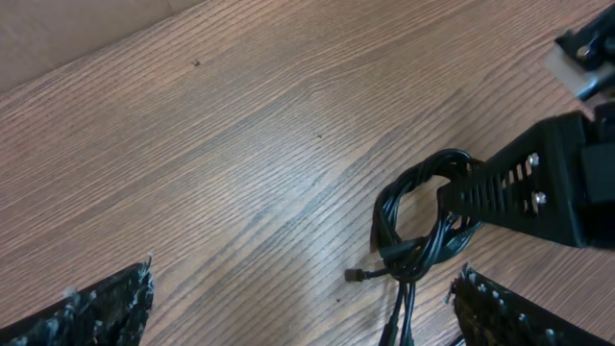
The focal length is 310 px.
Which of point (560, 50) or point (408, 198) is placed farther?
point (408, 198)

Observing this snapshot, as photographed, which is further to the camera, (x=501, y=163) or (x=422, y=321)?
(x=422, y=321)

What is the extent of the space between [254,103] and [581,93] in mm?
273

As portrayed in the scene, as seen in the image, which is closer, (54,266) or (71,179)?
(54,266)

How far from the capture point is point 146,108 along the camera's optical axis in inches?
13.12

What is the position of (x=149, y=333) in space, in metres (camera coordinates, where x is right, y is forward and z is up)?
(-0.143, 0.279, -0.144)

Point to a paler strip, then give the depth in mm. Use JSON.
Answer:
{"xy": [67, 30], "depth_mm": 314}

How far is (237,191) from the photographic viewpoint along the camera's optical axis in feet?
1.036

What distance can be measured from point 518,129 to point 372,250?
0.723 ft

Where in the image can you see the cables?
(413, 226)

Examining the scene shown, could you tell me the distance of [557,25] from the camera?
39.3cm

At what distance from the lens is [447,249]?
0.738 ft

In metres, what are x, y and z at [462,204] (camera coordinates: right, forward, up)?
(0.103, 0.207, -0.020)

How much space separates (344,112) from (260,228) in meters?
0.153

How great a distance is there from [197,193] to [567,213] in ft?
0.943

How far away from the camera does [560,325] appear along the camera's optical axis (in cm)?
6.2

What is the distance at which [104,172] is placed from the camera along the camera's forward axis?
31.3 cm

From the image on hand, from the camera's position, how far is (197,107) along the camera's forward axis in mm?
337

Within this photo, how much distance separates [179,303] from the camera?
0.286 meters
